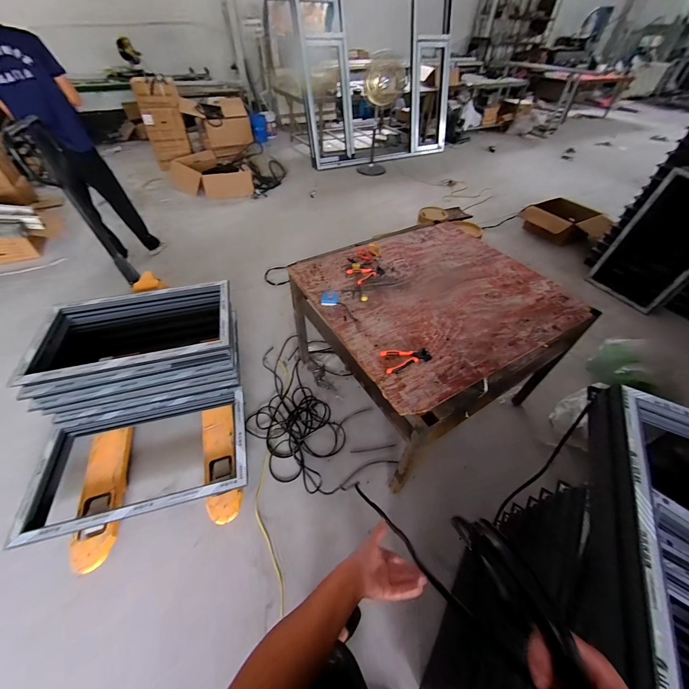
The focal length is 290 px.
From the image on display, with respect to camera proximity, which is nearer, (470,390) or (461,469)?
(470,390)

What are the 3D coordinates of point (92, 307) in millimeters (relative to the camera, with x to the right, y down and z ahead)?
(-1421, -208, 1655)

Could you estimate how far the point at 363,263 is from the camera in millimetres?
1421

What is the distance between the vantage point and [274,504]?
138.3cm

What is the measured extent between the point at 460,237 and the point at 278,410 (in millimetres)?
1405

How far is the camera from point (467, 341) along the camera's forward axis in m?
1.090

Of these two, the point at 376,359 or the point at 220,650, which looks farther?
the point at 220,650

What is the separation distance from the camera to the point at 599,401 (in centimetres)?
76.9

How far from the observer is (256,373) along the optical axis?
75.31 inches

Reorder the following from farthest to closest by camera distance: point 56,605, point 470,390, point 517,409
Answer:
point 517,409, point 56,605, point 470,390

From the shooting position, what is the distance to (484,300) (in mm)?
1262

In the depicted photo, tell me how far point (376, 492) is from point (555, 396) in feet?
4.086

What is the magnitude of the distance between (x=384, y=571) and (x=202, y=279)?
2.424 m

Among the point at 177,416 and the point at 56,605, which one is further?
the point at 177,416

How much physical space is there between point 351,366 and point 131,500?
4.011 ft

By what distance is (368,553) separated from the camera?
0.523 metres

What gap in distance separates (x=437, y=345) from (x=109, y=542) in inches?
61.32

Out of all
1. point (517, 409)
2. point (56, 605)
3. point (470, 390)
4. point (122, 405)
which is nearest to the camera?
point (470, 390)

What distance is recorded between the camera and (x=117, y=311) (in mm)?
1721

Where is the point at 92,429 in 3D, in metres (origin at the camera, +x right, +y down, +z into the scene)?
(-1.293, 0.436, 1.509)

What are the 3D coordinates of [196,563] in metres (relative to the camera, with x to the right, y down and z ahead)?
(-0.654, 0.968, 1.298)

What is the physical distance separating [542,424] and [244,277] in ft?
7.746

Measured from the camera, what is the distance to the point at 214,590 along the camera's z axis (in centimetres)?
125.4
